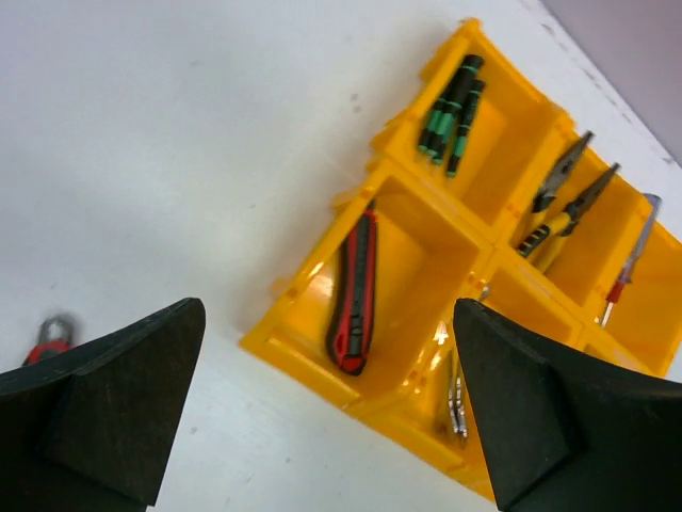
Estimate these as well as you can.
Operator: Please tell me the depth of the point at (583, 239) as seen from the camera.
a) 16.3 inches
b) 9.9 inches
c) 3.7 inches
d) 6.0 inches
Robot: a
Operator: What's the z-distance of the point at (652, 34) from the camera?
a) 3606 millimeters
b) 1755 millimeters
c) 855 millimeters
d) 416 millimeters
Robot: d
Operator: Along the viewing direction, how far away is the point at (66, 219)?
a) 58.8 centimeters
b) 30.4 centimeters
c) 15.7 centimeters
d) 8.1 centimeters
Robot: b
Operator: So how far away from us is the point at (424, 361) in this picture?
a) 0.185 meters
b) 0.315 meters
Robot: b
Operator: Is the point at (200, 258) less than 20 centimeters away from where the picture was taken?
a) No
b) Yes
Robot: a
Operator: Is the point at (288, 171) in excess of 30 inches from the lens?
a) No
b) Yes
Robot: a
